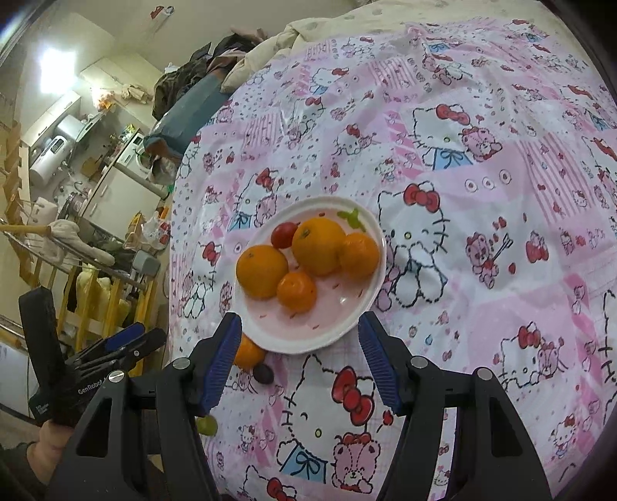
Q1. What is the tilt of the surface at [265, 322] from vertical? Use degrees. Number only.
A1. 48

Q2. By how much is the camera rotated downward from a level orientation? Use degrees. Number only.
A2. 50

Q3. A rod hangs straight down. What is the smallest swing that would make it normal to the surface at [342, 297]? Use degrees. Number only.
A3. 12

